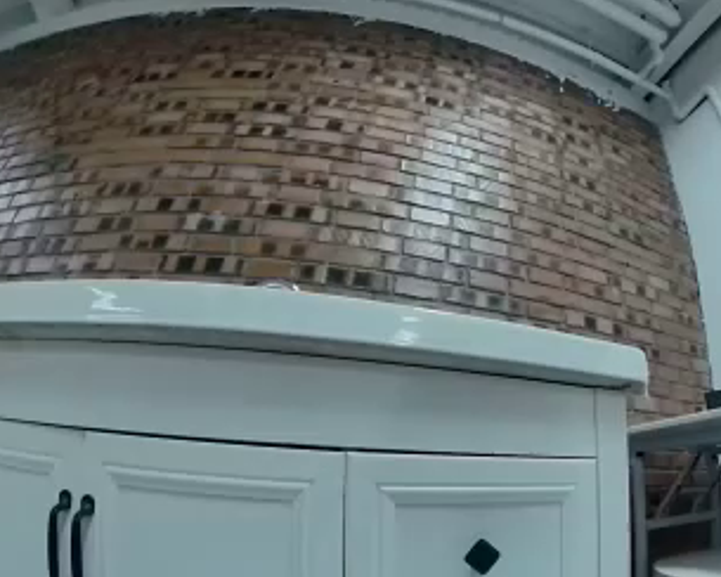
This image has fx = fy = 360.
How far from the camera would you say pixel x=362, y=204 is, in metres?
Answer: Roughly 1.072 metres.
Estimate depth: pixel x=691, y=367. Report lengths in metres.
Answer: Roughly 0.808 metres.
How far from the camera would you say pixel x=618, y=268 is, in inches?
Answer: Roughly 38.6 inches.
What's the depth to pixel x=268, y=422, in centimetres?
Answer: Roughly 35.1 centimetres.
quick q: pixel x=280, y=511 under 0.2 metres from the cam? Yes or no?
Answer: No.
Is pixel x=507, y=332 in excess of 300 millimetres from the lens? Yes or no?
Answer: Yes.
